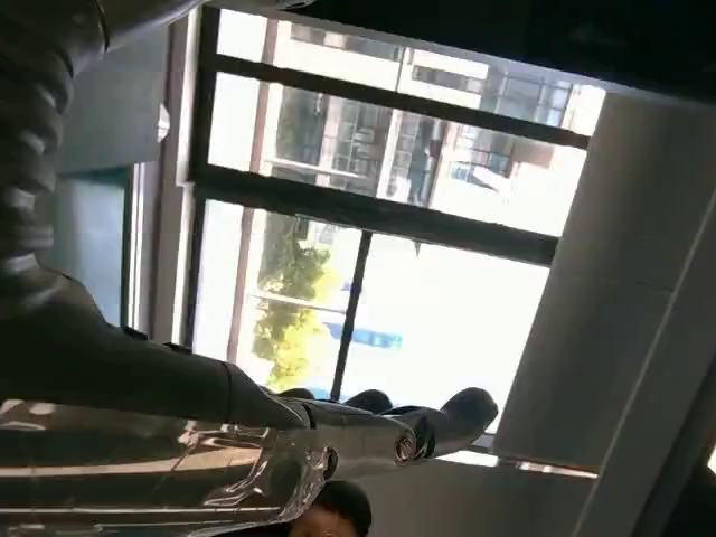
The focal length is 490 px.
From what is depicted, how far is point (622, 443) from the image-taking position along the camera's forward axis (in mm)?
2878

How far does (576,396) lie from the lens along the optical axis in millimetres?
2811

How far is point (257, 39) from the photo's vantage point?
8.144 ft

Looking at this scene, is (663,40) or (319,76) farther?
(319,76)

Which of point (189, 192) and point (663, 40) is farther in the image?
point (189, 192)

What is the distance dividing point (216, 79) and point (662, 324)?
9.141 feet

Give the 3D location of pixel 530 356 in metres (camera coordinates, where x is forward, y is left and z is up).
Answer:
(2.763, -1.005, -0.510)

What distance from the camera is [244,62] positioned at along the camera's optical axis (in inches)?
98.97

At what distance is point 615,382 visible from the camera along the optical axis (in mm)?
2761

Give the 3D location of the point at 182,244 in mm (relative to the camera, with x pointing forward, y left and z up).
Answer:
(2564, 911, 125)

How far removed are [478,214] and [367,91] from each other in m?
0.910

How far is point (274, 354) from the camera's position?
3052mm

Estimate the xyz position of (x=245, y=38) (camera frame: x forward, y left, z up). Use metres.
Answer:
(2.477, 0.568, 1.167)

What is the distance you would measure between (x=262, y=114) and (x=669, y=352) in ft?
8.698

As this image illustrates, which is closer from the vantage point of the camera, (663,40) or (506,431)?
(663,40)

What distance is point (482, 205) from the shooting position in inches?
106.99

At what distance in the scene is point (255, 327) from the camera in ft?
9.870

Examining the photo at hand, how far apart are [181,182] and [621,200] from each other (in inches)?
88.90

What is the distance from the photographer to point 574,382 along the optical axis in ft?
9.134

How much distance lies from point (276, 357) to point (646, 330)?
218.1 centimetres

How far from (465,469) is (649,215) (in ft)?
6.025
